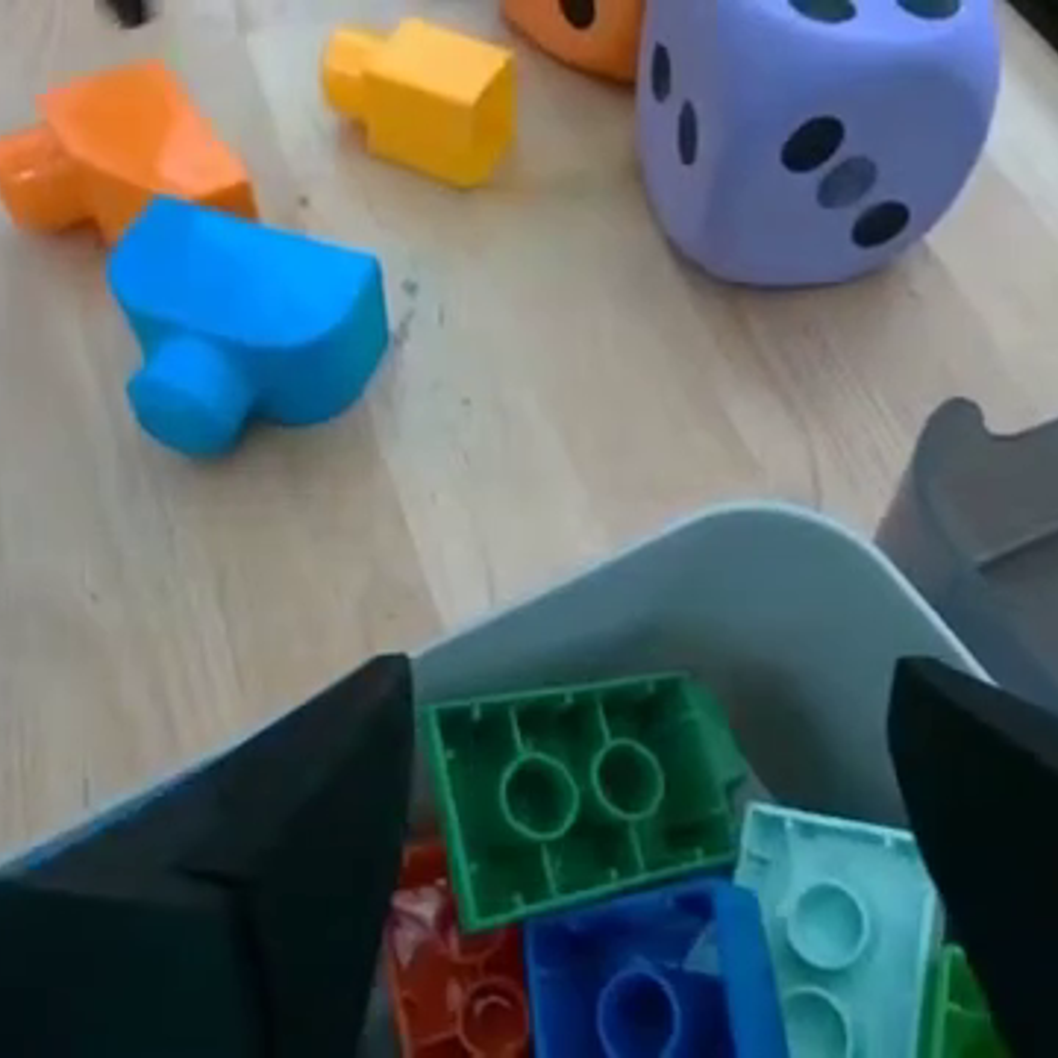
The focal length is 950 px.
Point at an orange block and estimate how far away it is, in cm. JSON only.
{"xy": [101, 148], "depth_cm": 25.2}
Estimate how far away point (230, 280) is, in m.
0.228
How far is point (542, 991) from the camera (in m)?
0.136
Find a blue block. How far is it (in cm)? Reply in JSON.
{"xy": [245, 315], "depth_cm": 22.4}
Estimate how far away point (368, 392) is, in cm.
25.4
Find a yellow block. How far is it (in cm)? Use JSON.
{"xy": [424, 92], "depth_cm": 27.5}
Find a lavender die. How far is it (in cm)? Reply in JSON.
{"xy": [815, 127], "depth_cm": 23.6}
